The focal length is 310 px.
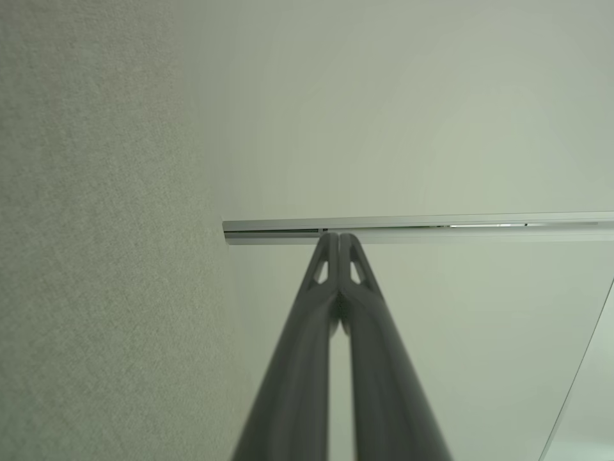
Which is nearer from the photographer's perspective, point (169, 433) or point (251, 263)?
point (169, 433)

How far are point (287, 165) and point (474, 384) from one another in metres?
0.889

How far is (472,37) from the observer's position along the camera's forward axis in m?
0.535

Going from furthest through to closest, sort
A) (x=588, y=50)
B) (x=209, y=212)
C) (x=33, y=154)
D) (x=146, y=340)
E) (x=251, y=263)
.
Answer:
(x=251, y=263) → (x=588, y=50) → (x=209, y=212) → (x=146, y=340) → (x=33, y=154)

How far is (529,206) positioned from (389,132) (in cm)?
38.0

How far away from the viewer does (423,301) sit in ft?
2.706

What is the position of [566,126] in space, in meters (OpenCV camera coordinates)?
(0.546, -0.219, 0.579)

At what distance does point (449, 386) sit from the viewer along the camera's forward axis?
37.60 inches

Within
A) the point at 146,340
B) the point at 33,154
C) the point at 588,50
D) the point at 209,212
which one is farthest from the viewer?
the point at 588,50

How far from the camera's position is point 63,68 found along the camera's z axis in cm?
19.2

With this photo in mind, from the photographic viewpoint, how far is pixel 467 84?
0.572m

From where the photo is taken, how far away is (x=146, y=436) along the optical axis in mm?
255

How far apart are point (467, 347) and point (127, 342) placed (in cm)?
91.7

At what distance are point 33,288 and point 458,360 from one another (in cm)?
101.3

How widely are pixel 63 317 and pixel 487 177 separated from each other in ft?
2.382

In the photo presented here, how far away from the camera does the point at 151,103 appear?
0.280 meters

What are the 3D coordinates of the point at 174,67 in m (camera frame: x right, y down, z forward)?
(-0.131, -0.162, 0.320)

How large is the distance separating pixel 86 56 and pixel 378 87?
0.510m

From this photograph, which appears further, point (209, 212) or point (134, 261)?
point (209, 212)

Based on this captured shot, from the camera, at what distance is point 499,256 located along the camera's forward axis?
743mm

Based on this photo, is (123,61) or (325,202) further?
(325,202)

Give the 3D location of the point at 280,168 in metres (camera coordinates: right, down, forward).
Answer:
(-0.055, -0.136, 0.691)

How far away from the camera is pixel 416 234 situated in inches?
29.11
